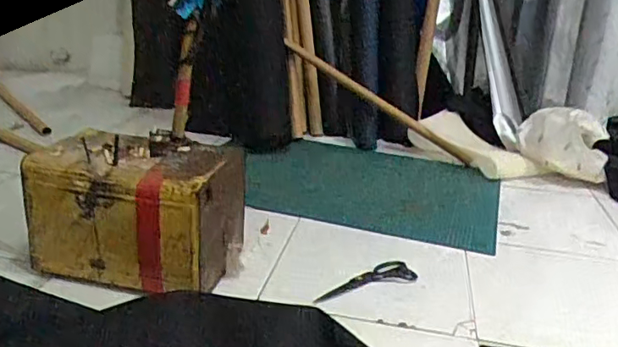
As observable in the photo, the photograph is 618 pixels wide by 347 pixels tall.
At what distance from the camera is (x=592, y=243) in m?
1.360

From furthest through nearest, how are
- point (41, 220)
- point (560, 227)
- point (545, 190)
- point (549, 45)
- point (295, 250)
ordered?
1. point (549, 45)
2. point (545, 190)
3. point (560, 227)
4. point (295, 250)
5. point (41, 220)

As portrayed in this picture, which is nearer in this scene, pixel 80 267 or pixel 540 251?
pixel 80 267

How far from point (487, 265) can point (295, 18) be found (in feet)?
2.690

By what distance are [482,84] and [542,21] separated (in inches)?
15.24

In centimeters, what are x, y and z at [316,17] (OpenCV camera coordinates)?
(1.8, -39.9, 143.0)

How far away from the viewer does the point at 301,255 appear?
4.136 feet

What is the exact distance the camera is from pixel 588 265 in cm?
126.6

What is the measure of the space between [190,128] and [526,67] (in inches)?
62.72

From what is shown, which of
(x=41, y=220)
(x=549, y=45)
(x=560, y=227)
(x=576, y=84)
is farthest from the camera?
(x=549, y=45)

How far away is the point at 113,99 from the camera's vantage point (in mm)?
2150

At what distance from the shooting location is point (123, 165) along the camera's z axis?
3.156 feet

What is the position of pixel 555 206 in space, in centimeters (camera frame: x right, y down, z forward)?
(67.8, 9.2, 154.1)

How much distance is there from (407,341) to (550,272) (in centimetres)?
50.6

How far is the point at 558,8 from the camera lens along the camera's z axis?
7.167ft

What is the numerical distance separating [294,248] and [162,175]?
430 millimetres

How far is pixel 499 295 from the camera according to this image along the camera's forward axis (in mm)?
1273

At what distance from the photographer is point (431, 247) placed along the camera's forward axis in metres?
1.230

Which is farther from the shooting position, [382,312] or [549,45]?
[549,45]

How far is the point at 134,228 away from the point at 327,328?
364 mm

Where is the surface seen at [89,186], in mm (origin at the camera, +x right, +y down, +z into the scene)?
(-363, 22, 926)

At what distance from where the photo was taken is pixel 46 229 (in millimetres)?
966

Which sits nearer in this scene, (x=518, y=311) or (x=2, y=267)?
(x=2, y=267)
